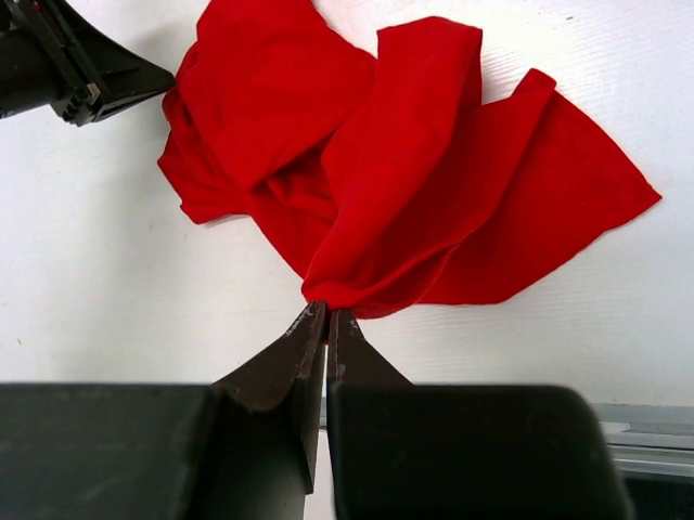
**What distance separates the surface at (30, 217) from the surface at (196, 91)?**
14in.

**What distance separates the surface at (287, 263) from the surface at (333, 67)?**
7in.

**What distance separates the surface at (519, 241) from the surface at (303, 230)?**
7in.

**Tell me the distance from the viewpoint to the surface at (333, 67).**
14in.

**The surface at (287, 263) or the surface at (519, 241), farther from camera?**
The surface at (287, 263).

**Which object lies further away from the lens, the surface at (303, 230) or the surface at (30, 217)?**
The surface at (30, 217).

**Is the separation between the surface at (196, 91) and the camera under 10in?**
No.

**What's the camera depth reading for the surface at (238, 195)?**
17in.

